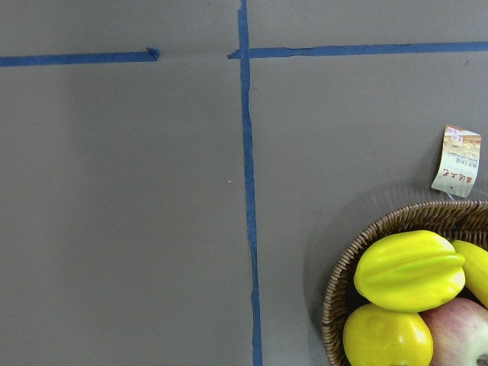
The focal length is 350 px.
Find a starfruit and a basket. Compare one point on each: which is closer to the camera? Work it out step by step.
Starfruit: at (409, 272), depth ≈ 31.4 cm
Basket: at (461, 220), depth ≈ 36.3 cm
Depths: 31.4 < 36.3
Answer: starfruit
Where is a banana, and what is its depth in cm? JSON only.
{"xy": [475, 266], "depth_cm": 33.5}
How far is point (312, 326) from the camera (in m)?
0.379
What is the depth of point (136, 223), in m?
0.368
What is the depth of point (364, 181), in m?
0.379
